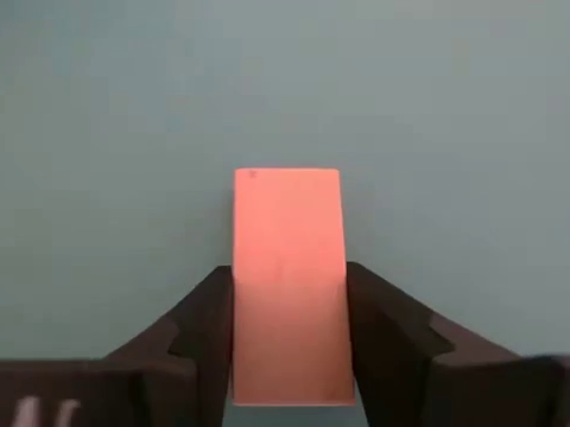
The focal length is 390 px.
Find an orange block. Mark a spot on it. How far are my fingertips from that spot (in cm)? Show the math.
Where the fingertips would meet: pixel (281, 280), depth: about 10.9 cm
Orange block: pixel (286, 285), depth: about 9.6 cm
Ahead = object depth - fingertip depth = 9.6 - 10.9 = -1.3 cm
Right of the fingertips: about 0.0 cm
Down from the fingertips: about -0.1 cm
Distance = sqrt(ahead^2 + right^2 + down^2) = sqrt((-1.3)^2 + 0.0^2 + (-0.1)^2) = 1.3 cm
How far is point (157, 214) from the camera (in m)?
0.119
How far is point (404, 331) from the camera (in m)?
0.067
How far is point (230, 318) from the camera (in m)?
0.091
